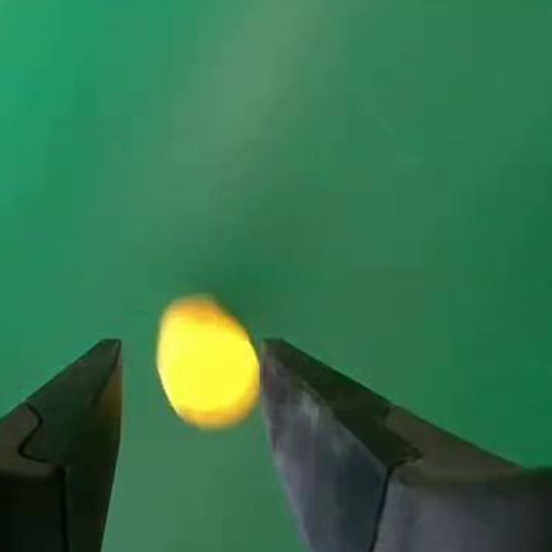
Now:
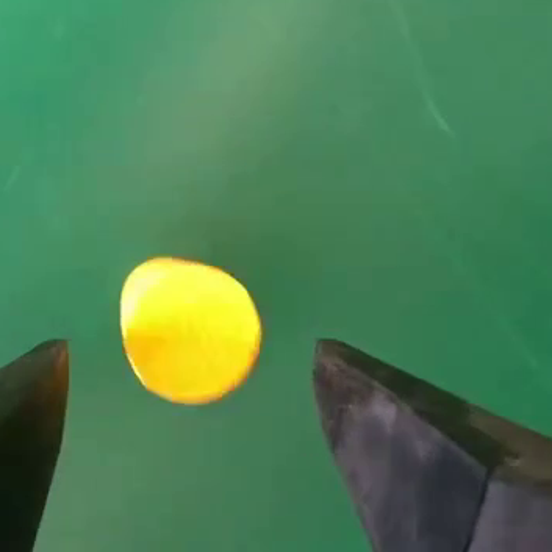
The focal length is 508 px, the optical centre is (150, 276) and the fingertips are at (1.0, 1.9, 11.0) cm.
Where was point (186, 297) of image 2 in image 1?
[202, 334]
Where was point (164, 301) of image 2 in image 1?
[186, 337]
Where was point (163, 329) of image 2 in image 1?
[186, 363]
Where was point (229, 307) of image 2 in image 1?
[232, 343]
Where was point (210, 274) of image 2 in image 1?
[218, 313]
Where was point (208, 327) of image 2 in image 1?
[219, 362]
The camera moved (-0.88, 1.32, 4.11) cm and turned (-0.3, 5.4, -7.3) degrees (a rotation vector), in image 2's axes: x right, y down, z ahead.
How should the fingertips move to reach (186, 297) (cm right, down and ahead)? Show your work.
In image 1: (202, 334)
Lens distortion: small
With the camera's turn undone = (202, 334) rotated by (0.3, -5.4, 7.3) degrees = (146, 334)
Shift in x = 146 - 186 = -40 px
Pixels from centre = 146 - 150 = -4 px
Depth = (focal length * move right - pixels from centre * move ahead) / shift = (508 * (-0.88) - (-4) * 4.11) / (-40) = (-447.04 - (-16.44)) / (-40) = -430.6 / (-40) = 10.8 cm
Right of the camera = (x - centre x) * depth / focal length = (186 - 150) * 10.8 / 508 = 0.8 cm
Down from the camera = (y - centre y) * depth / focal length = (297 - 276) * 10.8 / 508 = 0.4 cm
Offset = (right, down, depth) - fingertips = (0.8, 0.4, 10.8) - (1.0, 1.9, 11.0) = (-0.2, -1.5, -0.2) cm
If I closed now, would that point be between the fingertips? maybe
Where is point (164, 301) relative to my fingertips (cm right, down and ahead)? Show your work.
In image 1: (186, 337)
Lens distortion: small
With the camera's turn undone = (186, 337) rotated by (0.3, -5.4, 7.3) degrees = (130, 335)
Shift in x = 130 - 164 = -34 px
Pixels from centre = 130 - 150 = -20 px
Depth = (focal length * move right - pixels from centre * move ahead) / shift = (508 * (-0.88) - (-20) * 4.11) / (-34) = (-447.04 - (-82.2)) / (-34) = -364.84 / (-34) = 10.7 cm
Right of the camera = (x - centre x) * depth / focal length = (164 - 150) * 10.7 / 508 = 0.3 cm
Down from the camera = (y - centre y) * depth / focal length = (301 - 276) * 10.7 / 508 = 0.5 cm
Offset = (right, down, depth) - fingertips = (0.3, 0.5, 10.7) - (1.0, 1.9, 11.0) = (-0.7, -1.4, -0.3) cm
If I closed now, would that point be between the fingertips? maybe
